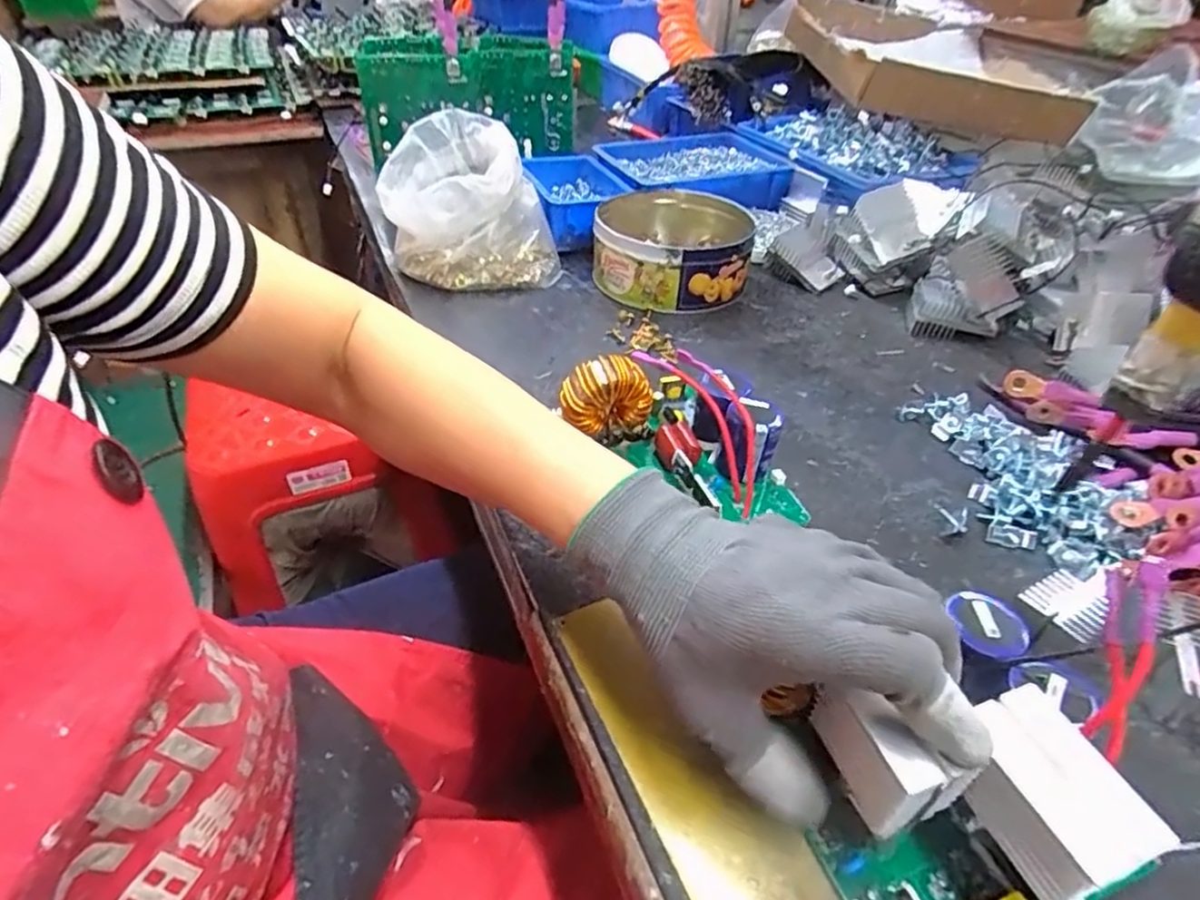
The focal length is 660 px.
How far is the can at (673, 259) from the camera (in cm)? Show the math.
Endpoints: (593, 250), (752, 250)
True size ≈ 15.4 cm
Apparent size = 752 − 593 = 159 px
Depth = focal length × true size / apparent size = 660 × 15.4 / 159 = 63.9 cm
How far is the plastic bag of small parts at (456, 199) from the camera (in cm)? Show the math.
Endpoints: (378, 200), (540, 200)
True size ≈ 15.8 cm
Apparent size = 540 − 378 = 162 px
Depth = focal length × true size / apparent size = 660 × 15.8 / 162 = 64.4 cm
